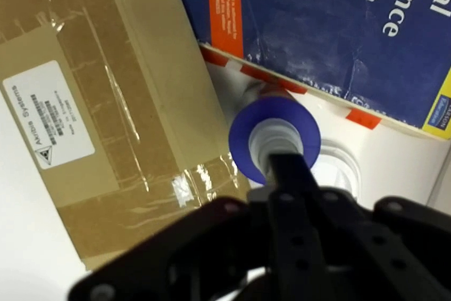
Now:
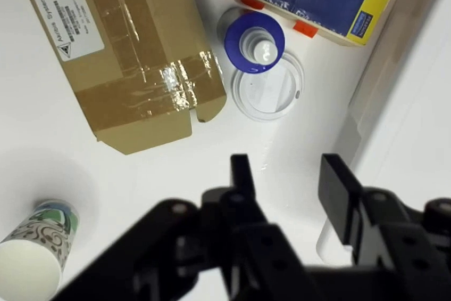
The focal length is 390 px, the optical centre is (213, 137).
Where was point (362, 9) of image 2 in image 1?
[442, 93]
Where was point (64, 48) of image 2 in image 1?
[44, 152]
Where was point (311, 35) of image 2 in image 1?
[371, 126]
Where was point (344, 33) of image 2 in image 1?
[419, 124]
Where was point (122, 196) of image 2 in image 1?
out of view
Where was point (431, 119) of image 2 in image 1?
out of view
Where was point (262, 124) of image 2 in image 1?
hidden
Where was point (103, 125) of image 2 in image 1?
[94, 251]
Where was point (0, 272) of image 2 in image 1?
out of view
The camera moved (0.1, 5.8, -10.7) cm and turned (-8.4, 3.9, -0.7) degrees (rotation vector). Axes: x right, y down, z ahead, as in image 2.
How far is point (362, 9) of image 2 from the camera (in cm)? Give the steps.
In image 1: (442, 93)
Lens distortion: small
Without the rotation = (442, 93) rotated by (8.4, -3.9, 0.7) degrees = (414, 39)
Shift in x = 414 − 362 = 52 px
Pixels from centre = 414 − 213 = 201 px
Depth = (focal length × move right − pixels from centre × move ahead) ÷ shift = (390 × 0.1 − 201 × (-10.7)) ÷ 52 = (39 − (-2150.7)) ÷ 52 = 2189.7 ÷ 52 = 42.1 cm
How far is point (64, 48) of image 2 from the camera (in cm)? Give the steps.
In image 1: (44, 152)
Lens distortion: small
Without the rotation = (44, 152) rotated by (8.4, -3.9, 0.7) degrees = (11, 92)
Shift in x = 11 − 64 = -53 px
Pixels from centre = 11 − 213 = -202 px
Depth = (focal length × move right − pixels from centre × move ahead) ÷ shift = (390 × 0.1 − (-202) × (-10.7)) ÷ (-53) = (39 − 2161.4) ÷ (-53) = -2122.4 ÷ (-53) = 40.0 cm
